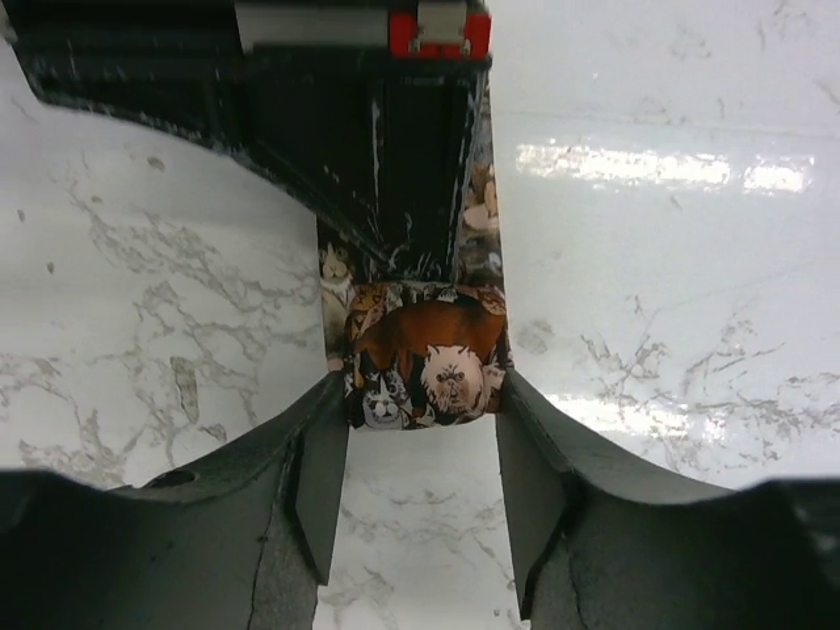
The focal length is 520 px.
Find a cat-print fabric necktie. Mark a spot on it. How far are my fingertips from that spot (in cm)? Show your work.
Where the fingertips would meet: pixel (421, 381), depth: about 14.9 cm
Cat-print fabric necktie: pixel (427, 360), depth: about 14.1 cm
Ahead = object depth - fingertip depth = 14.1 - 14.9 = -0.8 cm
Right of the fingertips: about 0.2 cm
Down from the fingertips: about -0.7 cm
Total distance = sqrt(ahead^2 + right^2 + down^2) = sqrt((-0.8)^2 + 0.2^2 + (-0.7)^2) = 1.1 cm
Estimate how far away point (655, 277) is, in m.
0.183
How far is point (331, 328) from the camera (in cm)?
17.8
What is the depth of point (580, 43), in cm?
17.8
